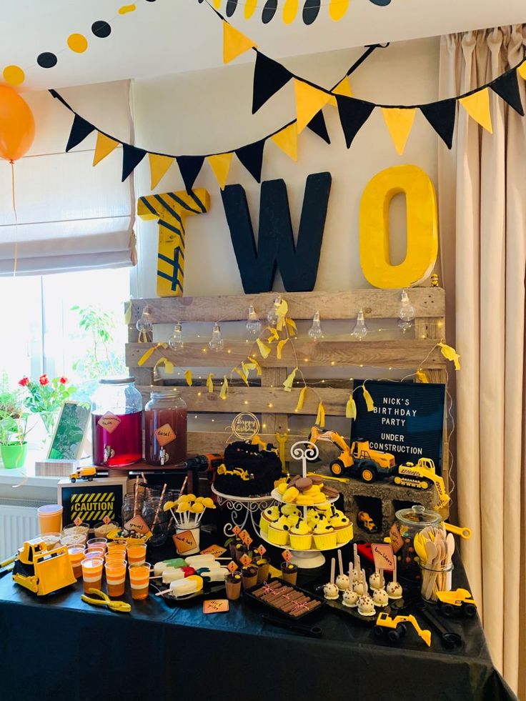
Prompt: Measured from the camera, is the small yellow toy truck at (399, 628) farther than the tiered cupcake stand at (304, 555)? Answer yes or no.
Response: no

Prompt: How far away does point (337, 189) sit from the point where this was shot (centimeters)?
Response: Close to 243.2 cm.

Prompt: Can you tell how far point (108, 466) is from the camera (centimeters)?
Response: Roughly 228.3 cm from the viewpoint.

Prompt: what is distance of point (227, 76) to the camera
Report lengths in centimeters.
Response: Looks like 255.8 cm.

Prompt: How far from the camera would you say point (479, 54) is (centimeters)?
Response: About 225.1 cm from the camera.

